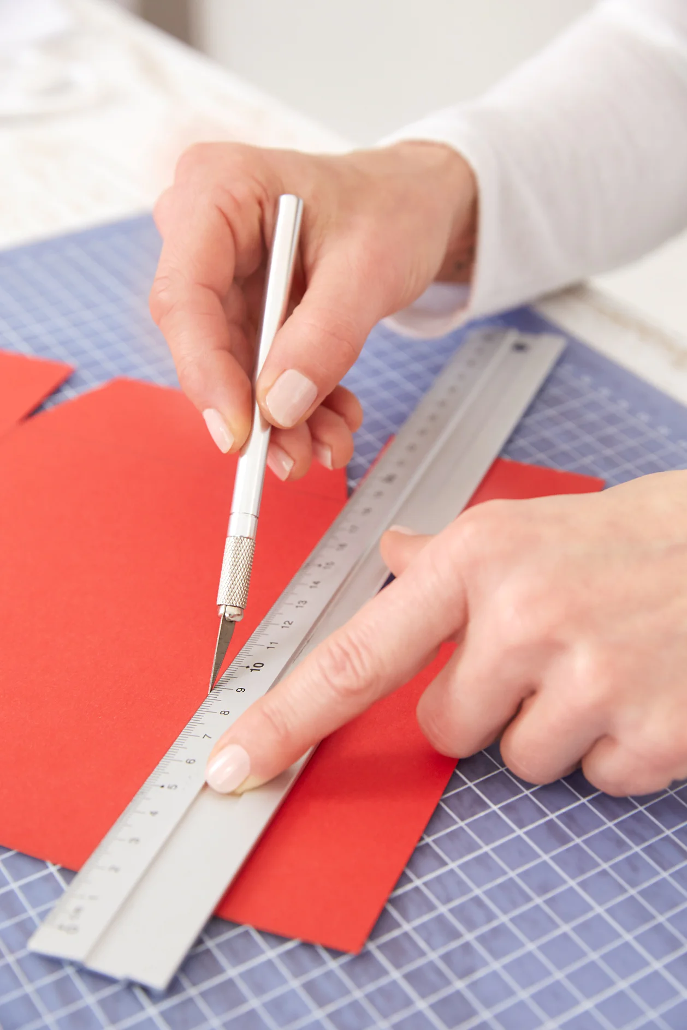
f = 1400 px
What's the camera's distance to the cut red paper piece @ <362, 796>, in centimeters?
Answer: approximately 36.8 cm
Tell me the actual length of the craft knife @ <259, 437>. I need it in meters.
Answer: approximately 0.151 m
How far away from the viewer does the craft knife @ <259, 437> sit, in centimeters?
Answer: approximately 42.6 cm
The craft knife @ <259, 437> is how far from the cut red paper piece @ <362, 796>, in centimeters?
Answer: approximately 11.8 cm
